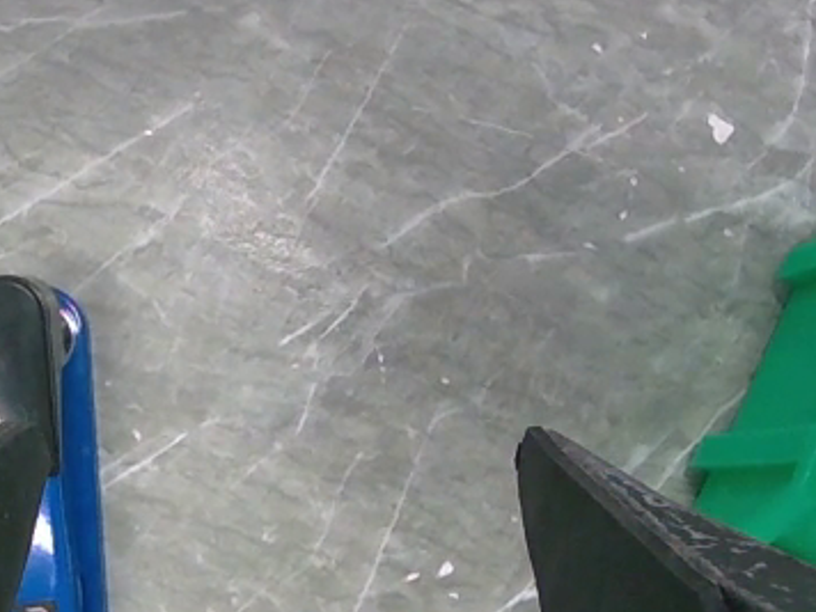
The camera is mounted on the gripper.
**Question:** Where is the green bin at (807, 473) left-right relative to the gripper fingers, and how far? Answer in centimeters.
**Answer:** Right: 15.3 cm

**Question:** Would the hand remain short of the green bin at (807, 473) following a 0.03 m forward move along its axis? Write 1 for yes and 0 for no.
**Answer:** 1

